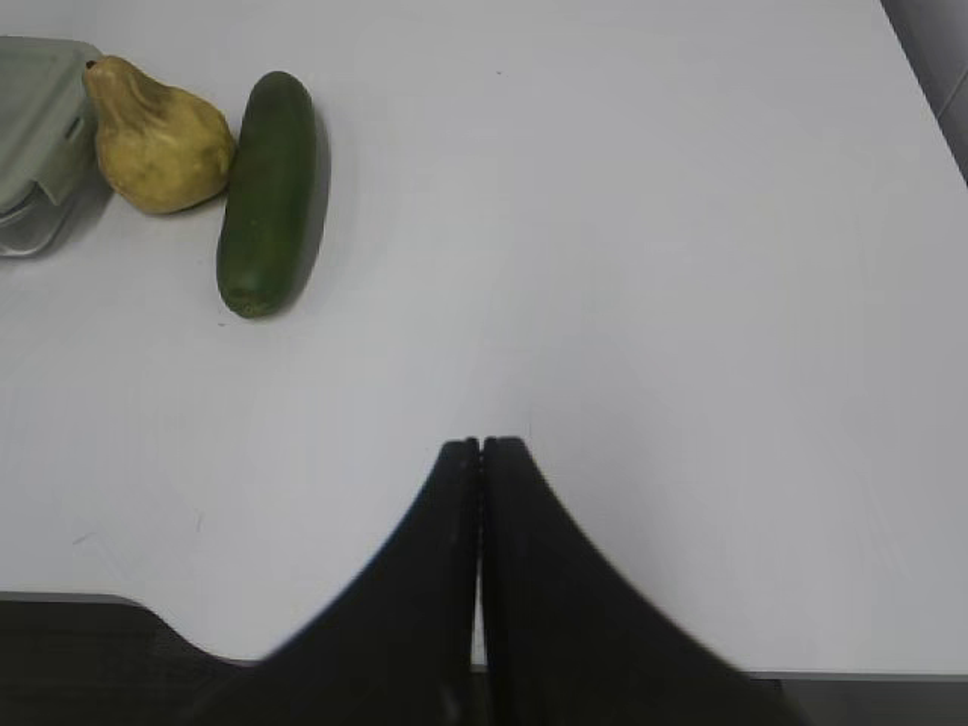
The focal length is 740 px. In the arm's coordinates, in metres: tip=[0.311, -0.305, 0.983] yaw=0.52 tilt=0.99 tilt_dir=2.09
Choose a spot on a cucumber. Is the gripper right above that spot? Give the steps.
Cucumber: pixel (263, 241)
Spot straight below the gripper: (466, 680)
Gap right in the picture: about -0.105 m
Gap up in the picture: about 0.204 m
Picture right, in the arm's axes = (cos(yaw), sin(yaw)) = (cos(0.52), sin(0.52)) = (0.868, 0.497)
Picture up, in the arm's axes = (-sin(yaw), cos(yaw)) = (-0.497, 0.868)
Move = gap right * picture right + gap up * picture up = -0.105 * (0.868, 0.497) + 0.204 * (-0.497, 0.868) = (-0.193, 0.125) m
Target = tip + move = (0.311, -0.305) + (-0.193, 0.125) = (0.118, -0.180) m
Length of the move = sqrt((-0.193)^2 + 0.125^2) = 0.230 m
Lined up (within 0.02 m)? 0.230 >= 0.02, so no
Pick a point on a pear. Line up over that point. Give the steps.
Pear: pixel (167, 147)
Spot straight below the gripper: (466, 680)
Gap right in the picture: about -0.161 m
Gap up in the picture: about 0.259 m
Picture right, in the arm's axes = (cos(yaw), sin(yaw)) = (cos(0.52), sin(0.52)) = (0.868, 0.497)
Picture up, in the arm's axes = (-sin(yaw), cos(yaw)) = (-0.497, 0.868)
Move = gap right * picture right + gap up * picture up = -0.161 * (0.868, 0.497) + 0.259 * (-0.497, 0.868) = (-0.268, 0.145) m
Target = tip + move = (0.311, -0.305) + (-0.268, 0.145) = (0.043, -0.160) m
Length of the move = sqrt((-0.268)^2 + 0.145^2) = 0.305 m
Lined up before the move (within 0.02 m)? 0.305 >= 0.02, so no
